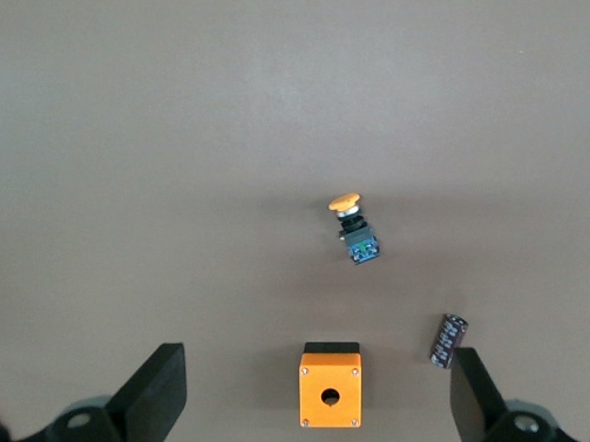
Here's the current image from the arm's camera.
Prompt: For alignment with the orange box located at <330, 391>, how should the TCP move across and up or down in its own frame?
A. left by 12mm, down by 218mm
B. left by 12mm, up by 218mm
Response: A

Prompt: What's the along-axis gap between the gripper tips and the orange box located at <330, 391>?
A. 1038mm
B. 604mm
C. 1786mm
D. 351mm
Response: D

